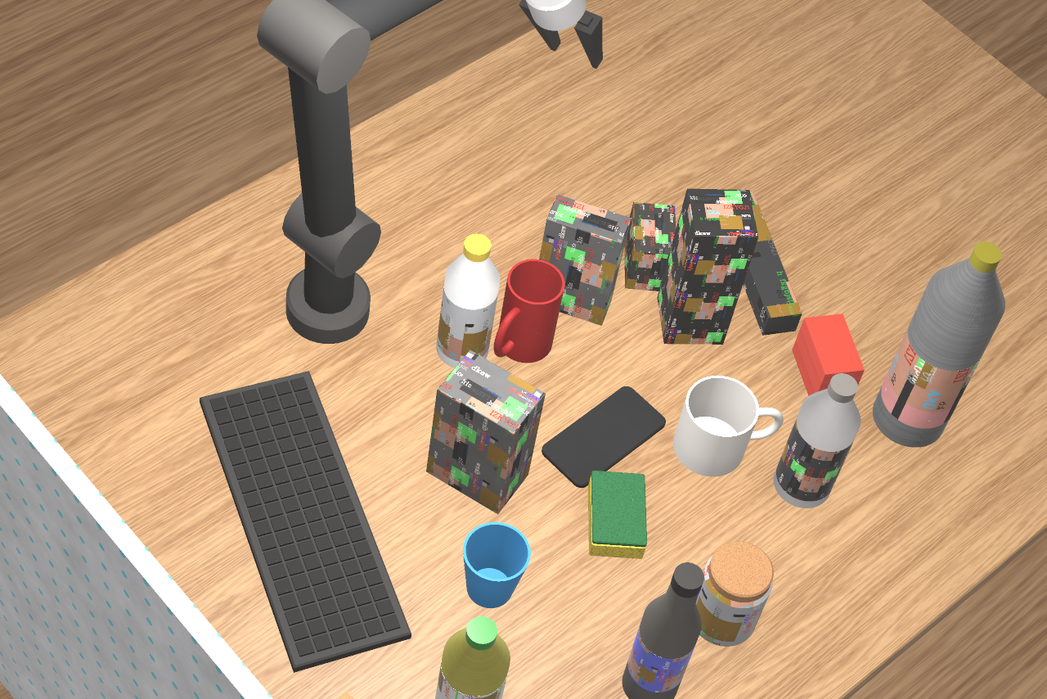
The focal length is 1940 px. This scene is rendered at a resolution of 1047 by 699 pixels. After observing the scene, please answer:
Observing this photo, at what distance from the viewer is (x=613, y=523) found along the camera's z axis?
2139 mm

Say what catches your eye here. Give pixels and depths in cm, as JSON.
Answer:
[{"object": "block", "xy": [825, 352], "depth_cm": 227.4}, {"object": "phone", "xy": [604, 436], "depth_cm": 223.6}]

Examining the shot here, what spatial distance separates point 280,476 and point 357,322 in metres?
0.225

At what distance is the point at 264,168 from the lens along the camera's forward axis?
323.5cm

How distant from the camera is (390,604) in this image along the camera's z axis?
2065 mm

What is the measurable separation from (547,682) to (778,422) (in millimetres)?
415

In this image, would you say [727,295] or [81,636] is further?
[727,295]

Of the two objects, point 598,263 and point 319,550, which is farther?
point 598,263

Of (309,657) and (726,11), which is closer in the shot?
(309,657)

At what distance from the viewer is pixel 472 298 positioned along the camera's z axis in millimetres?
2171

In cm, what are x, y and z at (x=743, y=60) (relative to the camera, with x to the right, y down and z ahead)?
(30.0, -39.3, 264.0)

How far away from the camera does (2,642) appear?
249.2 cm

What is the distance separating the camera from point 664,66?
8.584ft

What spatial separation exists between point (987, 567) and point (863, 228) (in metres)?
0.501

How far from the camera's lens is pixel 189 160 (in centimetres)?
322.6

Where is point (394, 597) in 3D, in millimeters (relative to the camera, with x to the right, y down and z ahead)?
(-138, 266, 2074)

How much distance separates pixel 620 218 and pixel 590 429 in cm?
24.5

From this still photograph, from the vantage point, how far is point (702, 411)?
2264 millimetres
